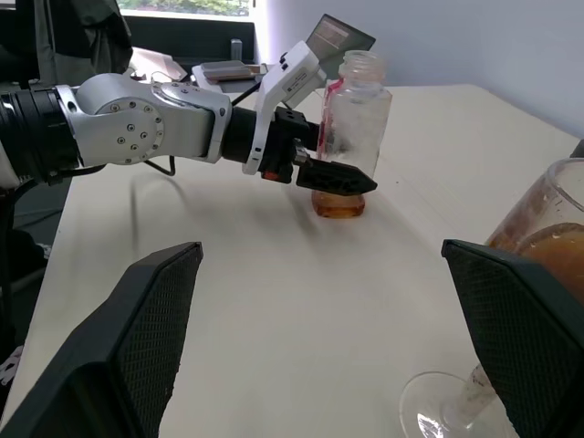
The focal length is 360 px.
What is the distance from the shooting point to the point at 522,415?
0.07 m

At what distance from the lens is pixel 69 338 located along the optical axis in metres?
0.06

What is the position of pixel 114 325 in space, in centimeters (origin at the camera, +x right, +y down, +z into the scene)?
(-3.0, 1.8, 6.1)

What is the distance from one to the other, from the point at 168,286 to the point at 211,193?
0.35 metres

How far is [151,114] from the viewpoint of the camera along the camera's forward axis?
0.916 ft

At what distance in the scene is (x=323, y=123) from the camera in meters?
0.33

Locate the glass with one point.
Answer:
[538,237]

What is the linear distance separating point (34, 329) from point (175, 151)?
180mm

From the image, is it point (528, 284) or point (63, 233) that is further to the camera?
point (63, 233)

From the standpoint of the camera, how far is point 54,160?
0.27m

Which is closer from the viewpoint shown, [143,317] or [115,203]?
[143,317]

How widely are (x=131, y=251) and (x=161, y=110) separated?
0.14 m

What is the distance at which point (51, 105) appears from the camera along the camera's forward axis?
10.15 inches

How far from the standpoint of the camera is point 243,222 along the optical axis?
383mm

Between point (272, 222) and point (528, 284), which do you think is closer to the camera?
point (528, 284)

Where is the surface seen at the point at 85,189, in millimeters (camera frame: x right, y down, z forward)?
(-234, -34, 412)

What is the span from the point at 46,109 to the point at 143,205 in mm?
155

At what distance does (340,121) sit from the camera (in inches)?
12.32
